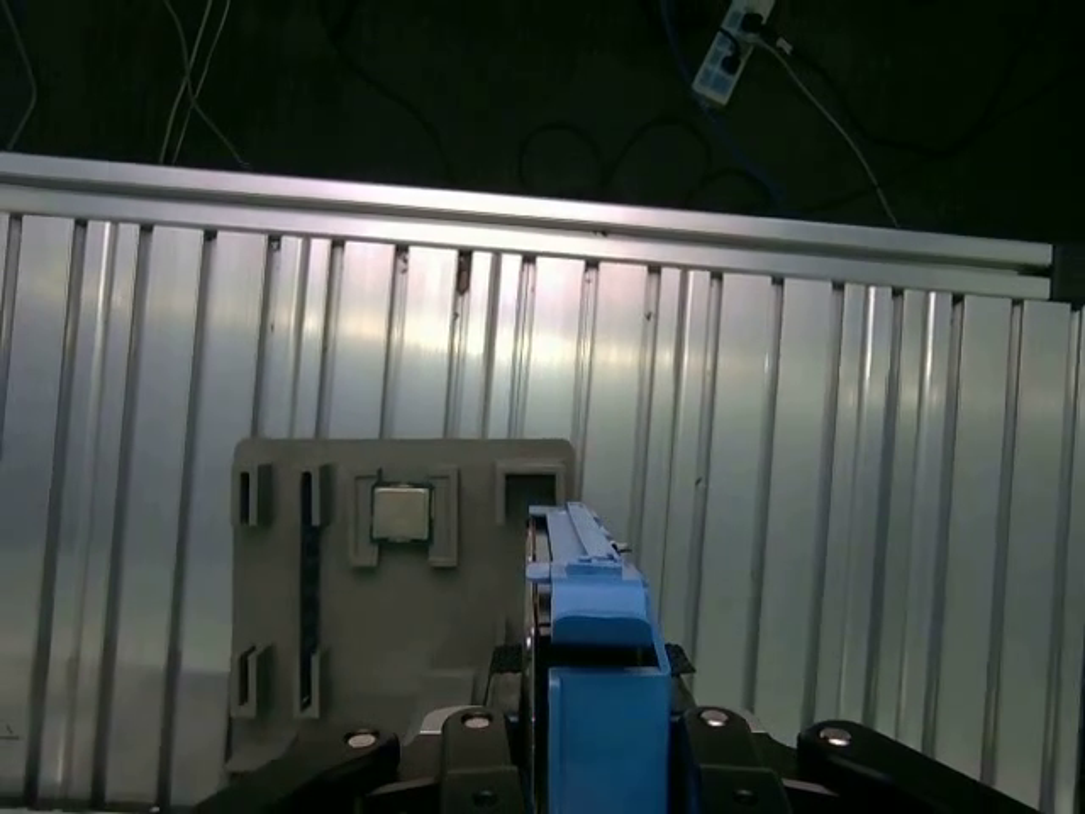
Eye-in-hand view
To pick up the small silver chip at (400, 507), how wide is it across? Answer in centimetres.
3.4 cm
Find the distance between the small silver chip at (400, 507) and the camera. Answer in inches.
15.6 in
